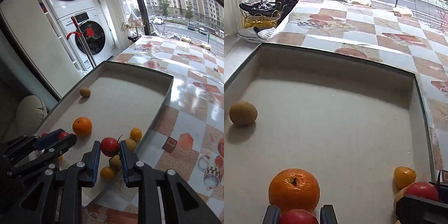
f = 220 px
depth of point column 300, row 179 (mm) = 147
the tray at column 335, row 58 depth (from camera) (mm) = 287
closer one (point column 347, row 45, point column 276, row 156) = point column 276, row 156
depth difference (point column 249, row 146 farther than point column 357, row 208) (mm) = 26
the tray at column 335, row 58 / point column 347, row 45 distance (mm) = 115
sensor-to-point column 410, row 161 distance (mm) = 217
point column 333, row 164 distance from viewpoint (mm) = 199
